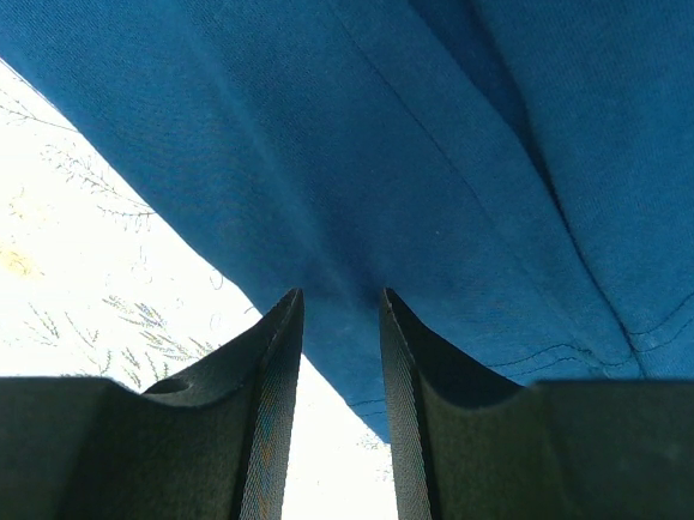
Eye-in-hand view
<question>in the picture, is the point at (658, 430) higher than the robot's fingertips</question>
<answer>No.</answer>
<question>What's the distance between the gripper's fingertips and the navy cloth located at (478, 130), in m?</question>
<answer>0.066 meters.</answer>
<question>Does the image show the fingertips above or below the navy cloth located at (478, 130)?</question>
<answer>Below.</answer>
